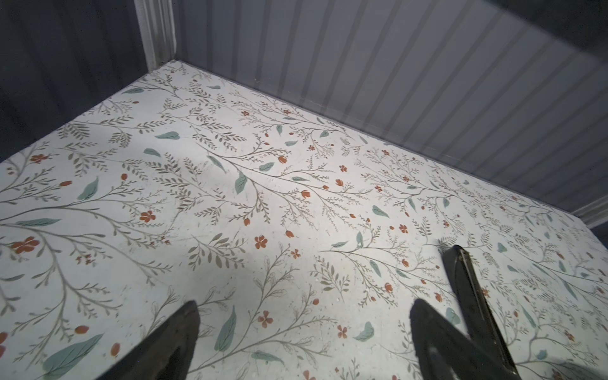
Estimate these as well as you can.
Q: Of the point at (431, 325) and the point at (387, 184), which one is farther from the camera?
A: That would be the point at (387, 184).
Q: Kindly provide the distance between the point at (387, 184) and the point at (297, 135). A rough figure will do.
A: approx 0.20 m
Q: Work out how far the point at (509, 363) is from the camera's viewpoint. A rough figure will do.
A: 0.23 m or so.
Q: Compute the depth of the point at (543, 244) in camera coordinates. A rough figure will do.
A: 0.46 m from the camera.
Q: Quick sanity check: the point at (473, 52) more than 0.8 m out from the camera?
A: No
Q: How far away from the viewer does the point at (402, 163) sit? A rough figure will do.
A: It's roughly 0.48 m from the lens.
